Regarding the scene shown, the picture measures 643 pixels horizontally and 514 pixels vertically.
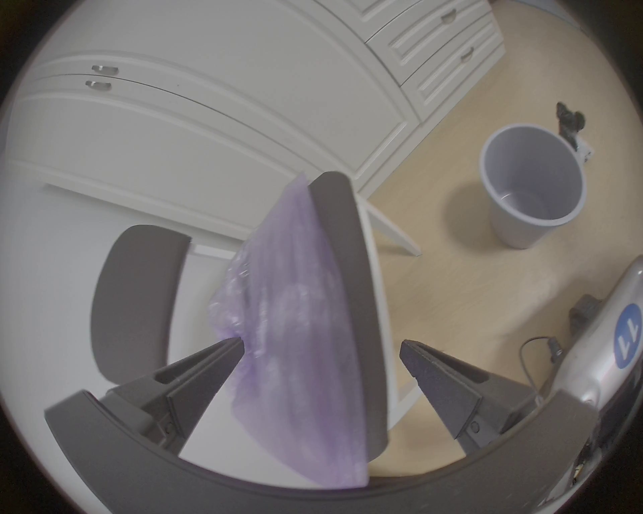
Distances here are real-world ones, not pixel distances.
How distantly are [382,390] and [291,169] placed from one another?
59.4 cm

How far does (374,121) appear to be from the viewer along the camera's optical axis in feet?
1.556

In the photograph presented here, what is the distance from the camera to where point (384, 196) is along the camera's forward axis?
0.683 m

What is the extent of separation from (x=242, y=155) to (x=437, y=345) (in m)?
0.803

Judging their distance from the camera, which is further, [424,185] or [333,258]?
[424,185]

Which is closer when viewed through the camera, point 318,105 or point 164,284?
point 164,284

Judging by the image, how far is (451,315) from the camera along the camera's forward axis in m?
0.413

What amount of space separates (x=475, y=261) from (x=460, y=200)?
0.202 metres

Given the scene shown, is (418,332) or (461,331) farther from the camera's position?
(418,332)

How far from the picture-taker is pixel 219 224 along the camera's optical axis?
22.93 inches

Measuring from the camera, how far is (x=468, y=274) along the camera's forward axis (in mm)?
403

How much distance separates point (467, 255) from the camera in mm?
414

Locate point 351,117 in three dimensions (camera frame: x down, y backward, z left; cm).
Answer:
(-43.9, -44.9, -9.3)

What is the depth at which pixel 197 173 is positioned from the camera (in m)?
0.422

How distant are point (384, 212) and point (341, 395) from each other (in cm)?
67.3

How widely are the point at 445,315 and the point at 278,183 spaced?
2.205ft

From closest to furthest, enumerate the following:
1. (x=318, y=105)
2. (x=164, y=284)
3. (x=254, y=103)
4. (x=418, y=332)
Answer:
(x=164, y=284), (x=254, y=103), (x=318, y=105), (x=418, y=332)

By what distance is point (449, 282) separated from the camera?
0.439 meters

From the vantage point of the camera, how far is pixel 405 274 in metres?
0.553

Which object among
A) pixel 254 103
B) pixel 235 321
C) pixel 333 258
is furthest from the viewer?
pixel 254 103

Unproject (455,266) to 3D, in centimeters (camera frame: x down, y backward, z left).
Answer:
(2.5, -43.5, -39.6)

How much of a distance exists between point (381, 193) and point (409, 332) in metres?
0.558

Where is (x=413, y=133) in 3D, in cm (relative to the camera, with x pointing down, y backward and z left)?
(-48.9, -54.0, -36.2)
